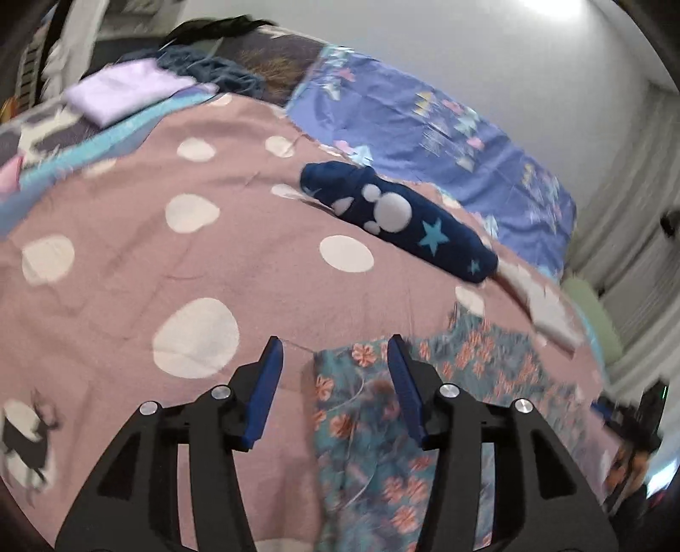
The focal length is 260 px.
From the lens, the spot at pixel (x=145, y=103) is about 12.9 inches away.
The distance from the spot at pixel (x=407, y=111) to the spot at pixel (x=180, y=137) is 32.2 inches.
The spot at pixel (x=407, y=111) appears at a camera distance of 32.7 inches.
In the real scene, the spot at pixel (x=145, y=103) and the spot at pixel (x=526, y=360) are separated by 32.0 inches, point to point.
